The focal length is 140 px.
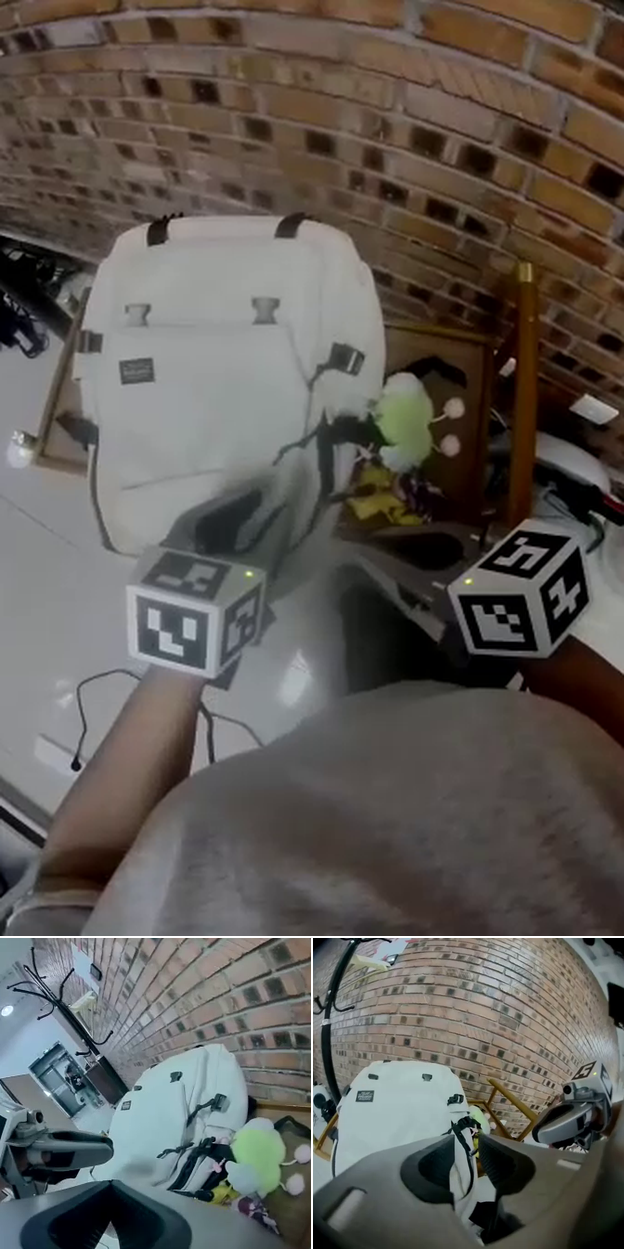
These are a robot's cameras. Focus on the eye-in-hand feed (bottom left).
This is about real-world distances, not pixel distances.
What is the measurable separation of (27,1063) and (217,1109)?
21.166 feet

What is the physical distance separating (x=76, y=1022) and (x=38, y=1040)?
561.9 centimetres

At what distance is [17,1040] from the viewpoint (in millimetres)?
3687

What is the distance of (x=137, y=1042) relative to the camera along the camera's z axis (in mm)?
1013

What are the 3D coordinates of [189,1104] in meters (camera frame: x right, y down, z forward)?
(0.067, 0.021, 0.280)

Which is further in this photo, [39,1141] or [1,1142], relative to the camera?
[39,1141]

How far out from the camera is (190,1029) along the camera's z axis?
563 mm

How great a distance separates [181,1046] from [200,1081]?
43.7 centimetres

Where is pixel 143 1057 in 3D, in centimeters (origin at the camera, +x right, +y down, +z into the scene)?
(-8.9, -29.0, 112.5)

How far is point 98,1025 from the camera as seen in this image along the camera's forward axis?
1.400 meters

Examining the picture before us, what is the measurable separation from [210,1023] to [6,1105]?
577 mm

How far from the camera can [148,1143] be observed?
29.0cm

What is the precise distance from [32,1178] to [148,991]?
0.731 m

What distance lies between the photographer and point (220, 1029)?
46.0 cm

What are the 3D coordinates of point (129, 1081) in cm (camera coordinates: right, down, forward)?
(-38.8, -18.9, 212.5)

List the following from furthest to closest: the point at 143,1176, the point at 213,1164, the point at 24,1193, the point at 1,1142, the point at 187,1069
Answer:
1. the point at 187,1069
2. the point at 143,1176
3. the point at 213,1164
4. the point at 24,1193
5. the point at 1,1142

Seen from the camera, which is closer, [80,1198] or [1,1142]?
[80,1198]

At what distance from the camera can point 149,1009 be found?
0.660 meters

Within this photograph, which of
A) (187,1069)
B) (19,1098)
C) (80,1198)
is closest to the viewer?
(80,1198)

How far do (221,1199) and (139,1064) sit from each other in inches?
48.53

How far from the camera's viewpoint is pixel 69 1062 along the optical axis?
490.6cm

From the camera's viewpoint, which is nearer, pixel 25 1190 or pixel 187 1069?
pixel 25 1190

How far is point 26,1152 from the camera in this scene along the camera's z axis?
0.345ft
